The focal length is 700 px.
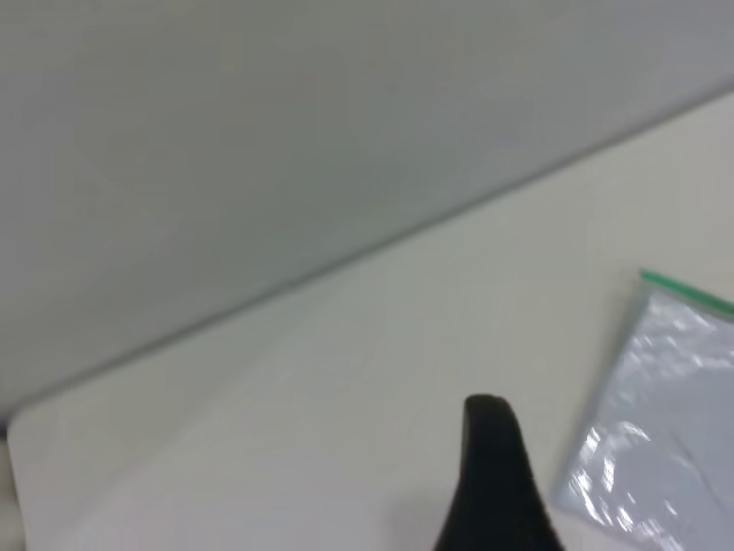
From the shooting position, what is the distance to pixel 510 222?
73.4cm

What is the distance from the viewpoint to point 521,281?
710 mm

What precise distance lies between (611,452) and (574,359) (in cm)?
9.0

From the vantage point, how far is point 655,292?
68.0 centimetres

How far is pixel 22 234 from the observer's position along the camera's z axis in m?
0.499

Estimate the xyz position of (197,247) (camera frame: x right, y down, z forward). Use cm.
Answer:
(-15.3, -3.2, 60.9)

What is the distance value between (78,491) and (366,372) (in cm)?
31.2

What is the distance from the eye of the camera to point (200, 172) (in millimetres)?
515

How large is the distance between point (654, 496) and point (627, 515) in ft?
0.094

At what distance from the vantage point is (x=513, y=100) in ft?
1.976

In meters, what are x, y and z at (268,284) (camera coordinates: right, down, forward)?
(-0.110, 0.000, 0.732)

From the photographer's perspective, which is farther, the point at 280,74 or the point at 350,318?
the point at 350,318

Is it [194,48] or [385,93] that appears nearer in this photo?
[194,48]

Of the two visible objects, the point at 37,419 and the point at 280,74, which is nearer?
the point at 280,74

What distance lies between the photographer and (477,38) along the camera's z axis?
50.6cm

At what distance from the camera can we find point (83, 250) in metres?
0.546

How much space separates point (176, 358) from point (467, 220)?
340 millimetres
